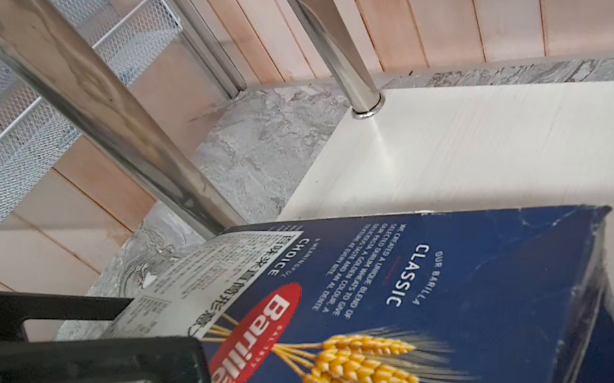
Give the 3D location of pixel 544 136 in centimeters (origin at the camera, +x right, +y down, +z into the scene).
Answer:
(14.7, -3.2, 25.3)

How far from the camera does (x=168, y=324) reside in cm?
18.4

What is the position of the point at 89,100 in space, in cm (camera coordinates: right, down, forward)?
(-10.3, -4.0, 23.5)

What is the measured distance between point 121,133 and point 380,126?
18.9 centimetres

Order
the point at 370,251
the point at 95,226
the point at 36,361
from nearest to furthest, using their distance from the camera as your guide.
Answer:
the point at 36,361
the point at 370,251
the point at 95,226

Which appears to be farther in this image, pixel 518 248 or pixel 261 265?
pixel 261 265

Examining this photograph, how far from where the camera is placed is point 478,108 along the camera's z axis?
0.988 ft

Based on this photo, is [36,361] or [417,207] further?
[417,207]

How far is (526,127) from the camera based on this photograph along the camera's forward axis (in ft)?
0.873

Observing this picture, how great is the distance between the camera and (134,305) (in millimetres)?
216

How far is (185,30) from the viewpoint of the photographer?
698 millimetres

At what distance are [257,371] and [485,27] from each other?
42.6cm

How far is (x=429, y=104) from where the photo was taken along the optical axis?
33.4 centimetres

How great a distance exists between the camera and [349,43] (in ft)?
1.117

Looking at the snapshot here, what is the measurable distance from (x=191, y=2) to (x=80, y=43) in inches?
19.75

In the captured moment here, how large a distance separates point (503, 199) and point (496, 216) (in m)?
0.108

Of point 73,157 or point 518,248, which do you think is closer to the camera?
point 518,248

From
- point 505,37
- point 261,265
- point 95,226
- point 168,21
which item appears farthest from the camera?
point 95,226

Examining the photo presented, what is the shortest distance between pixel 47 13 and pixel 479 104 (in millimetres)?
253

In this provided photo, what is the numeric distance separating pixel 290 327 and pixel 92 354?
0.180 ft

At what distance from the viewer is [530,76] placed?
399 millimetres

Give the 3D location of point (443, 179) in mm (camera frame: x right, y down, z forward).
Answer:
(91, -7, 277)

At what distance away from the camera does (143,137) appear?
0.815 ft
